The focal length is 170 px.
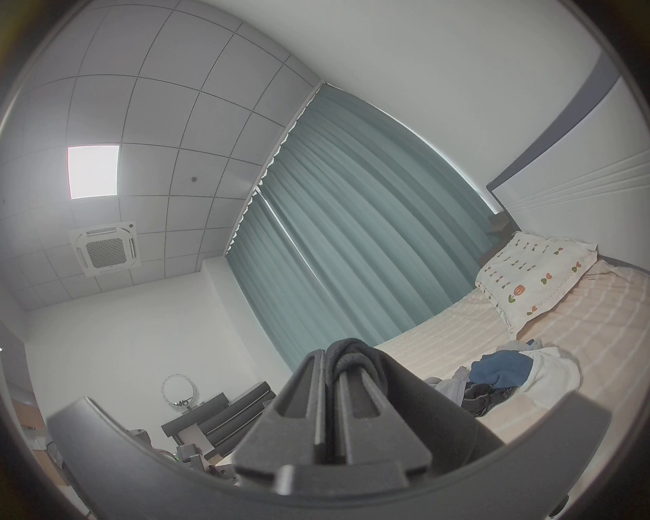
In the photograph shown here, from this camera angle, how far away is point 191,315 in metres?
2.472

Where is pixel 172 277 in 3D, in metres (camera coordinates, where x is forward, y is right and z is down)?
(2.602, -2.806, 0.322)

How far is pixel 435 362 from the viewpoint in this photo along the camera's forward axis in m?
0.638

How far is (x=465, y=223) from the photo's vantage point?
1.144 meters

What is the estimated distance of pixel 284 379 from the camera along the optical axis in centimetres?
244.7

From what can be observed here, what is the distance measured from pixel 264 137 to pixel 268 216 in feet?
3.391

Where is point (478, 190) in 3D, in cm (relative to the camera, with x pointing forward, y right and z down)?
(100.8, 116.3, -52.9)

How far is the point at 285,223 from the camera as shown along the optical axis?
7.094 ft

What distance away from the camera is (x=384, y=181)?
1441 millimetres

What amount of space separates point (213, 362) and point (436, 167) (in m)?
3.716

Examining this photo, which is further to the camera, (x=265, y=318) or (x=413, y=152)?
(x=265, y=318)

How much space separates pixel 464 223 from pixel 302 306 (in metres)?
1.985

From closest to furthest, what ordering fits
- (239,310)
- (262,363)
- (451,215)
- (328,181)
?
(451,215) → (328,181) → (262,363) → (239,310)

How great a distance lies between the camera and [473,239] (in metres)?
1.127

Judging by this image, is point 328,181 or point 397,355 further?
point 328,181

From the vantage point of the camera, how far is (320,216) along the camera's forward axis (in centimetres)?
186.1

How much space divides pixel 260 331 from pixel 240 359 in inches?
23.59

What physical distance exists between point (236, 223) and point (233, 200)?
512 mm

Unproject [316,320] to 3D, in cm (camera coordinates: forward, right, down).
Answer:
(213.3, -10.9, 75.7)

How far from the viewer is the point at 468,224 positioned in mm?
1133

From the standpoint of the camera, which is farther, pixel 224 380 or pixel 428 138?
pixel 224 380

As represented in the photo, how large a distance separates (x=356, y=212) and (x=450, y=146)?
96.8 cm

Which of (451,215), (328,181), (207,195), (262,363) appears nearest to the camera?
(451,215)
